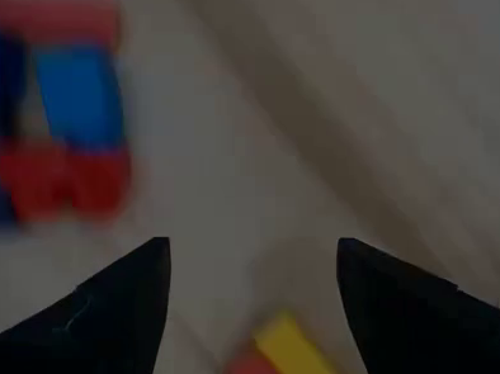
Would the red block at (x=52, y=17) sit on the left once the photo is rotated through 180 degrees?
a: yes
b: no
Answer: b: no
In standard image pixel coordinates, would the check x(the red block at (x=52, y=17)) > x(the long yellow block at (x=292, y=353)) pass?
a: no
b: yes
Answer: a: no
